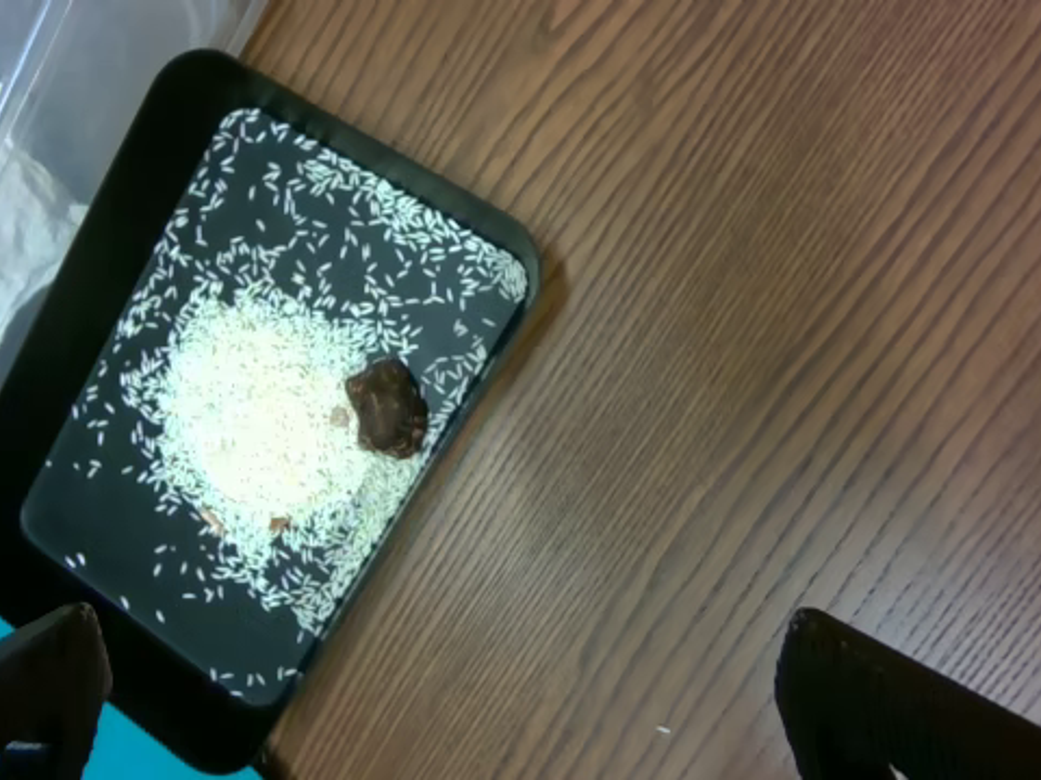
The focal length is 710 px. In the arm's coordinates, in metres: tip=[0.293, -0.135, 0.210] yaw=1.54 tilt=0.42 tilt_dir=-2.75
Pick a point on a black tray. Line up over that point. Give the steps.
Black tray: at (57, 538)
Spot straight below the gripper: (530, 442)
Offset right in the image ≈ -0.239 m
Offset up in the image ≈ -0.057 m
Image right, in the arm's axes = (cos(yaw), sin(yaw)) = (cos(1.54), sin(1.54)) = (0.031, 1.000)
Image up, in the arm's axes = (-sin(yaw), cos(yaw)) = (-1.000, 0.031)
Move = offset right * image right + offset up * image up = -0.239 * (0.031, 1.000) + (-0.057) * (-1.000, 0.031) = (0.050, -0.241) m
Goal = tip + move = (0.293, -0.135) + (0.050, -0.241) = (0.343, -0.376) m
Distance to move = sqrt(0.050^2 + (-0.241)^2) = 0.246 m
Lined up before moving (within 0.02 m)? 0.246 >= 0.02, so no
